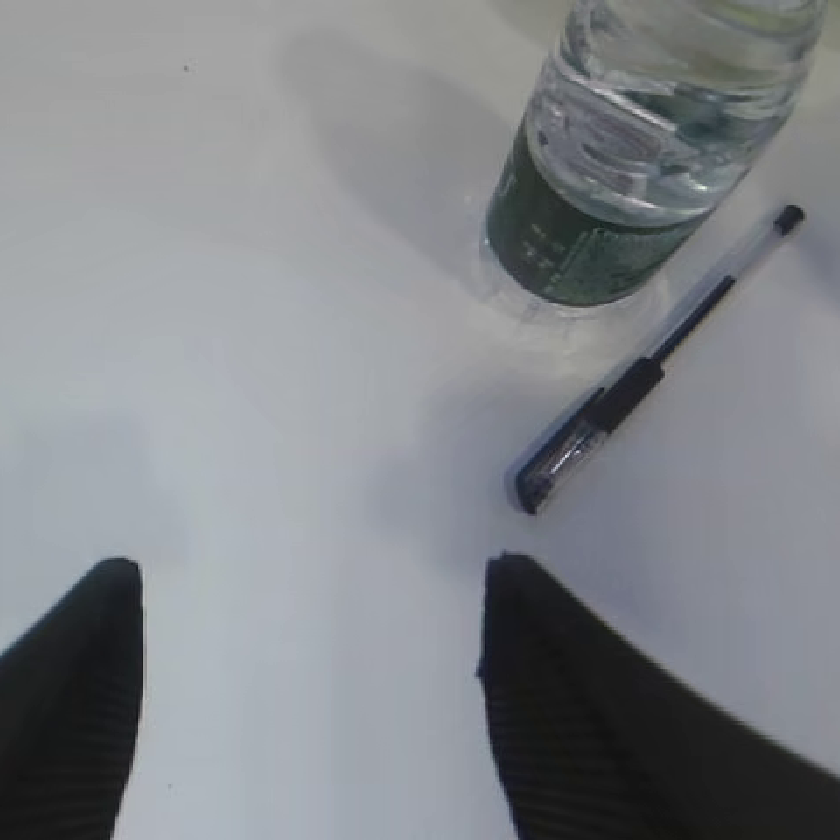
In the camera image, with column numbers increasing rightward, does the bottle at pixel (658, 100) have a smaller or larger column number than the gripper? Answer: Larger.
If someone wants to set a spoon beside the bottle at pixel (658, 100) on the same side as the gripper, which side, left or right, in the camera's view should they use? Answer: Left.
